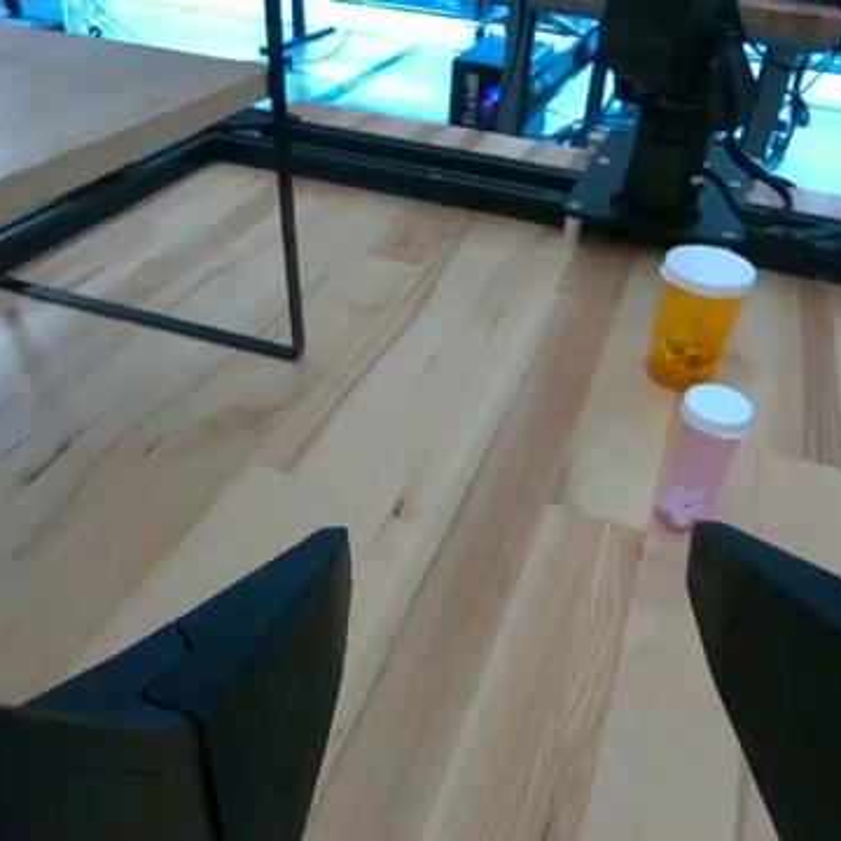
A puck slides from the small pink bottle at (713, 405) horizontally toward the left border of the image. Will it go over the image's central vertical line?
yes
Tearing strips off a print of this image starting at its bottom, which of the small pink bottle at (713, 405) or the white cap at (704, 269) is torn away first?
the small pink bottle
